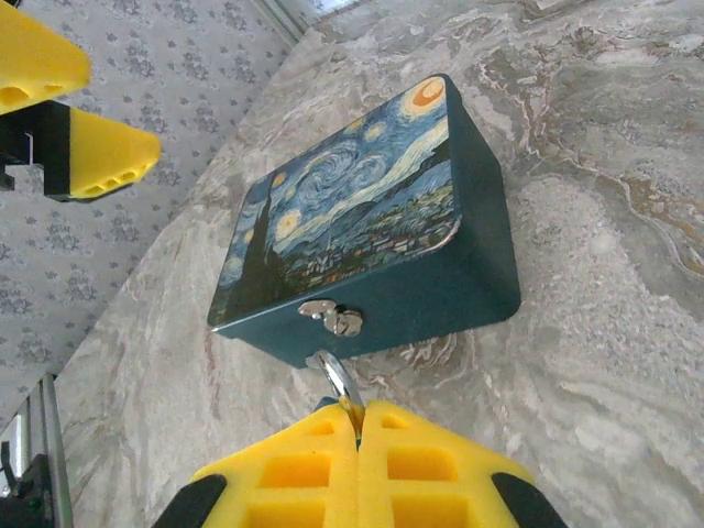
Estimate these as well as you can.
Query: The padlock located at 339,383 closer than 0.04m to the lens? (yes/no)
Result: No
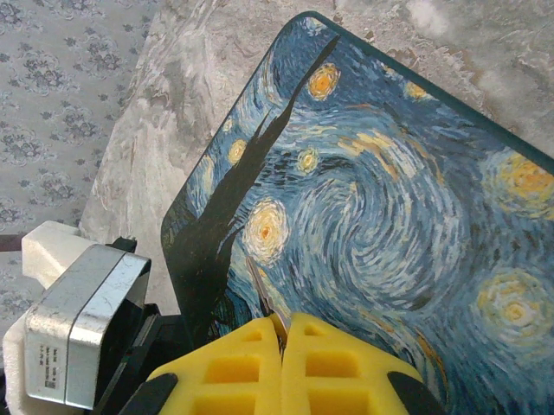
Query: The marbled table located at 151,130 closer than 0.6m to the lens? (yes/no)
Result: Yes
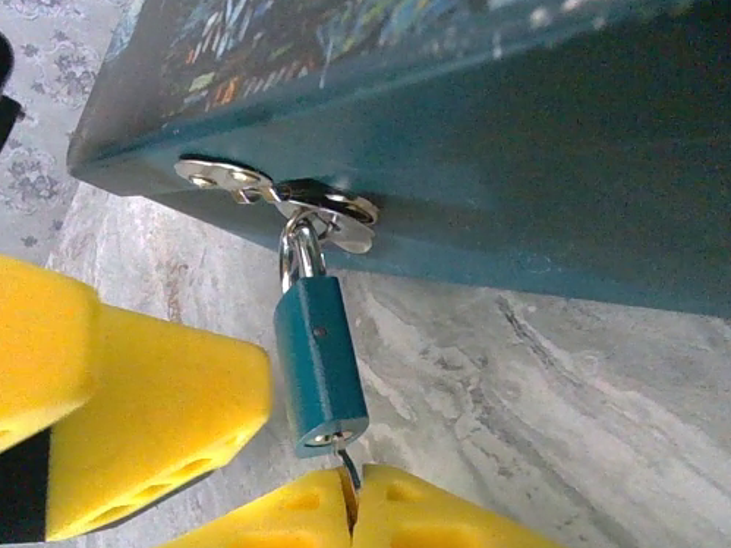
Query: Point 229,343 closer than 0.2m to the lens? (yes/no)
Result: Yes
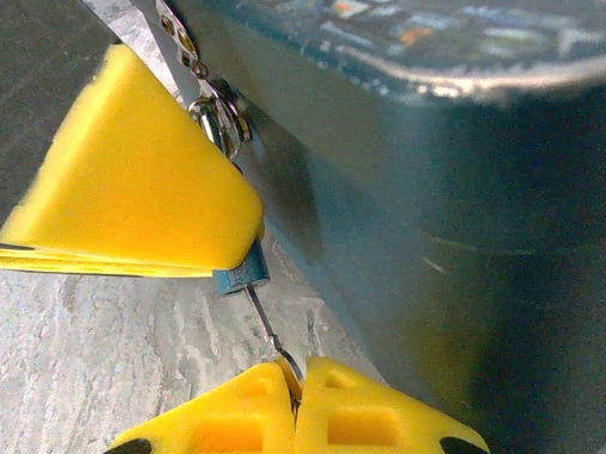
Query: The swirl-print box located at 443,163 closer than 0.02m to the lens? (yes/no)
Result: No
